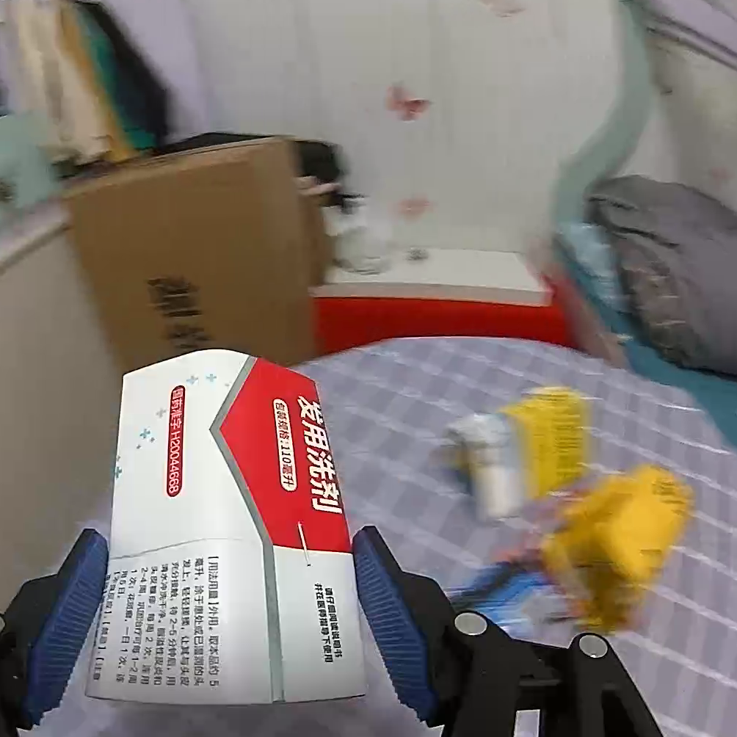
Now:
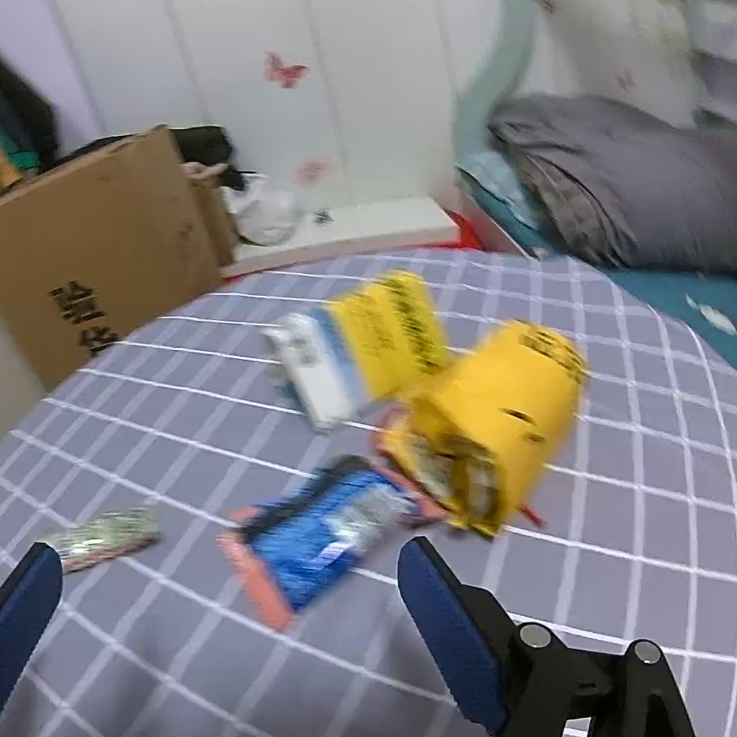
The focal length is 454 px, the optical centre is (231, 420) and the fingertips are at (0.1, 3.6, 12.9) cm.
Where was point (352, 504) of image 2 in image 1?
[519, 602]
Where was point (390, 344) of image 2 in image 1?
[545, 456]
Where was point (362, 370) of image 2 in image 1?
[522, 475]
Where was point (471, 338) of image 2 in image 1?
[597, 452]
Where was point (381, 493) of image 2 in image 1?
[538, 595]
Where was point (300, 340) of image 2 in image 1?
[485, 445]
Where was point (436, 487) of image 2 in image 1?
[573, 594]
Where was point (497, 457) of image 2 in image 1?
[632, 586]
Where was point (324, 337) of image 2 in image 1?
[502, 443]
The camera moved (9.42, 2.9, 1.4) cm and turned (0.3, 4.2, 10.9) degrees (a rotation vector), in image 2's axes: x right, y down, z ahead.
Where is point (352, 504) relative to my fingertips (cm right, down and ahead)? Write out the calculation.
Same point in image 1: (519, 602)
Lens distortion: too large to triangulate
Depth ≈ 17.3 cm
Right of the camera ≈ 4.8 cm
Down from the camera ≈ 3.3 cm
Offset = (right, down, depth) - fingertips = (4.8, 3.3, 17.3) - (0.1, 3.6, 12.9) = (4.7, -0.3, 4.4) cm
Between the fingers? no
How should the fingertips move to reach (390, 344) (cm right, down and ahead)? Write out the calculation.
Same point in image 1: (545, 456)
Lens distortion: too large to triangulate
Depth ≈ 22.9 cm
Right of the camera ≈ 8.4 cm
Down from the camera ≈ -4.0 cm
Offset = (right, down, depth) - fingertips = (8.4, -4.0, 22.9) - (0.1, 3.6, 12.9) = (8.3, -7.6, 10.0) cm
Between the fingers? no
